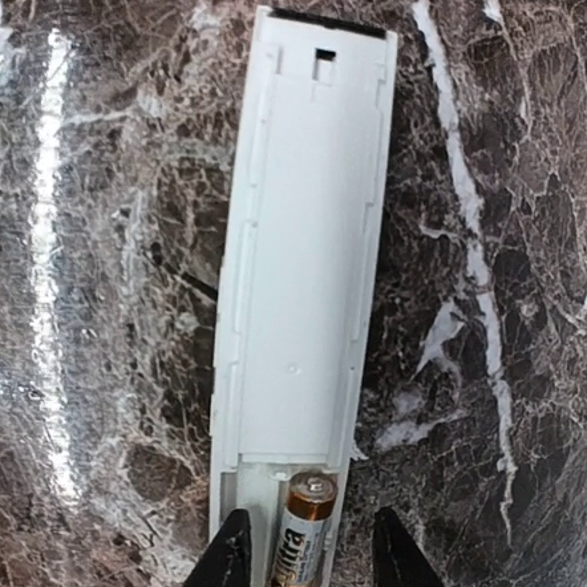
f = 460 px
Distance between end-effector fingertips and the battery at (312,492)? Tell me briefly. The battery at (312,492) is 1.4 cm away.
